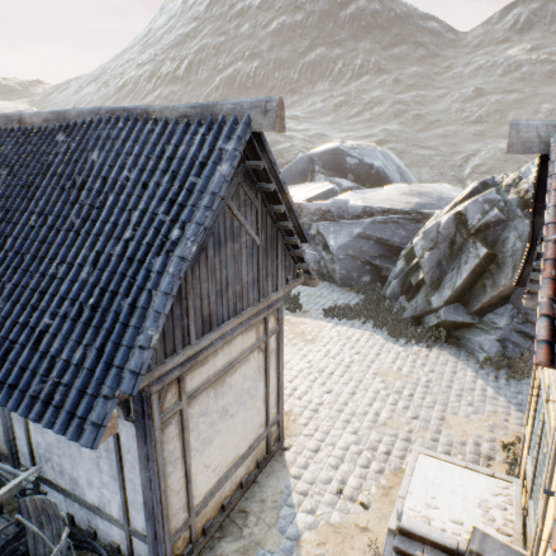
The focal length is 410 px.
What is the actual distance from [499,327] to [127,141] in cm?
1023

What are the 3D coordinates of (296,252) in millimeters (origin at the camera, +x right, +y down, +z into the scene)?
(357, -474, 7168)

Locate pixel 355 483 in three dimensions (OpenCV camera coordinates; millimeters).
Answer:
(1350, 3473, 7171)

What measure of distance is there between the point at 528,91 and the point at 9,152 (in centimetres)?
7432

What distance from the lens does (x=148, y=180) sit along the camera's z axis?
5129mm

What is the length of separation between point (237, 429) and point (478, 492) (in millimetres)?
3672

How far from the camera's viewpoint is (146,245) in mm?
4645

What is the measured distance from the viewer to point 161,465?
5.16 meters

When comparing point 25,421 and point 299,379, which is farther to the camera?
point 299,379

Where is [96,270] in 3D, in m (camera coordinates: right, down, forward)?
(-2.04, -0.11, 4.81)

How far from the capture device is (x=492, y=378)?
9.93 m

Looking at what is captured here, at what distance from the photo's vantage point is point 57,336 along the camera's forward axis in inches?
184

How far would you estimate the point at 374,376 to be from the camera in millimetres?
10172

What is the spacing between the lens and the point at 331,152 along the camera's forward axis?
87.2 ft

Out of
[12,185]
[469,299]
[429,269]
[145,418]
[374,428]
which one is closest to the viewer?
[145,418]

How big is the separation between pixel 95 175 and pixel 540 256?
6.41 m

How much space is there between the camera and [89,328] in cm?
453

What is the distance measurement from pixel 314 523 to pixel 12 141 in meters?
7.88

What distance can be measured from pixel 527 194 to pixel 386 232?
5654 millimetres

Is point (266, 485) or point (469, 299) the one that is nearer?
point (266, 485)

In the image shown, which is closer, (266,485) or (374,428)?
(266,485)

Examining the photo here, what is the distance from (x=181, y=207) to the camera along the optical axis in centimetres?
467

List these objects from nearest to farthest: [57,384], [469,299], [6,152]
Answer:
[57,384] → [6,152] → [469,299]
